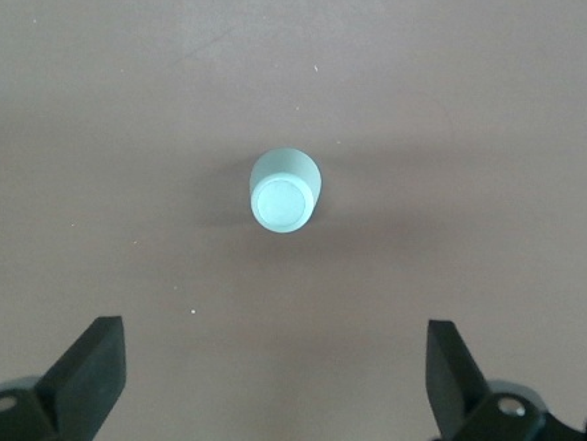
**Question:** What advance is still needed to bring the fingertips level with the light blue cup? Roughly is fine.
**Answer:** 0.30 meters

